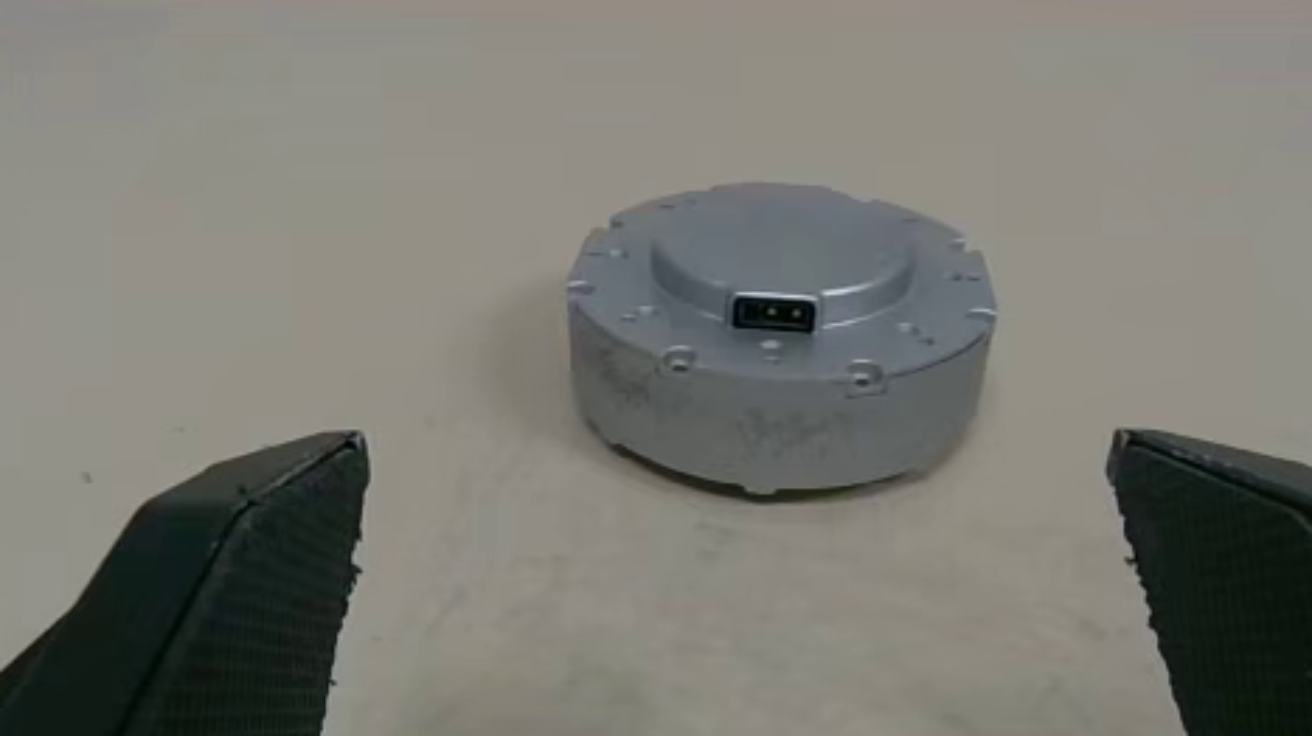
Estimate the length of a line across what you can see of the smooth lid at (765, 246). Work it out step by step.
True size ≈ 5.1 cm
Edges: (657, 230), (912, 269)
Size in the image = √((912 − 657)² + (269 − 230)²) = 258 px
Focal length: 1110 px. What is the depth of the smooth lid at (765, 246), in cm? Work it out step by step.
Distance = focal length × true size ÷ size in the image = 1110 × 5.1 ÷ 258 = 21.9 cm
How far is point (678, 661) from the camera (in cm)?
17.6
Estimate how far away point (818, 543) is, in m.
0.20
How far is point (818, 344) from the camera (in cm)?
20.3
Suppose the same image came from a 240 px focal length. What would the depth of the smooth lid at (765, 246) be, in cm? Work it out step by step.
Distance = focal length × true size ÷ size in the image = 240 × 5.1 ÷ 258 = 4.7 cm
